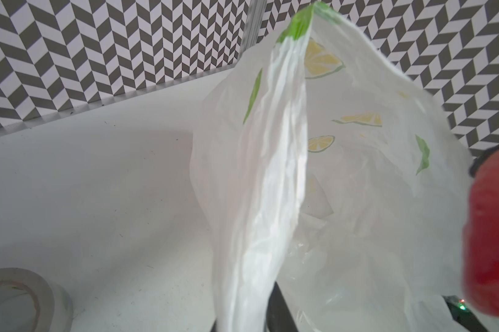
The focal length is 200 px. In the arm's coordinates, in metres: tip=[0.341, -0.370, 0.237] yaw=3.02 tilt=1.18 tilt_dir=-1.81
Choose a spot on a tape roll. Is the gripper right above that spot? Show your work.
Tape roll: at (6, 303)
Spot straight below the gripper: (244, 289)
Error right in the image ≈ -0.204 m
Error up in the image ≈ 0.020 m, after correcting for the viewing angle (in raw pixels, the point is below the landing spot)
Image right, in the arm's axes = (cos(yaw), sin(yaw)) = (cos(3.02), sin(3.02)) = (-0.993, 0.121)
Image up, in the arm's axes = (-sin(yaw), cos(yaw)) = (-0.121, -0.993)
Move = error right × image right + error up × image up = -0.204 × (-0.993, 0.121) + 0.020 × (-0.121, -0.993) = (0.200, -0.045) m
New position = tip + move = (0.341, -0.370) + (0.200, -0.045) = (0.541, -0.415) m
Length of the move = √(0.200² + (-0.045)²) = 0.205 m
Lined up (within 0.02 m)? 0.205 ≥ 0.02, so no
